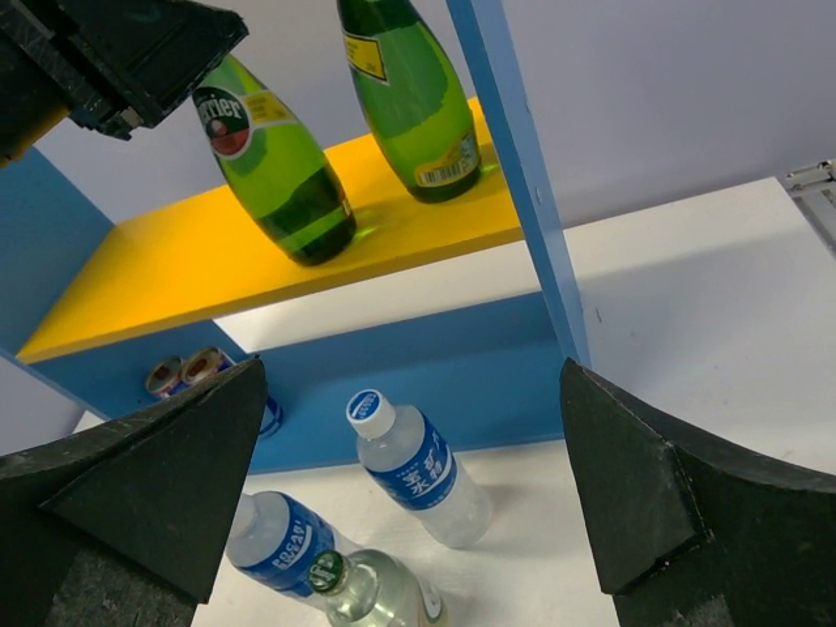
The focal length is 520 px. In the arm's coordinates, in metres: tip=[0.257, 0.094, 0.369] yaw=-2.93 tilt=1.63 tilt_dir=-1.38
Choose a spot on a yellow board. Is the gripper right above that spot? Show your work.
Yellow board: at (171, 280)
Going straight down, the gripper lands: below the image
Error right in the image ≈ -0.284 m
Error up in the image ≈ 0.243 m
Image right, in the arm's axes = (cos(yaw), sin(yaw)) = (cos(-2.93), sin(-2.93)) = (-0.978, -0.210)
Image up, in the arm's axes = (-sin(yaw), cos(yaw)) = (0.210, -0.978)
Move = error right * image right + error up * image up = -0.284 * (-0.978, -0.210) + 0.243 * (0.210, -0.978) = (0.329, -0.178) m
New position = tip + move = (0.257, 0.094) + (0.329, -0.178) = (0.586, -0.084) m
Length of the move = sqrt(0.329^2 + (-0.178)^2) = 0.374 m
Lined up (within 0.02 m)? 0.374 >= 0.02, so no
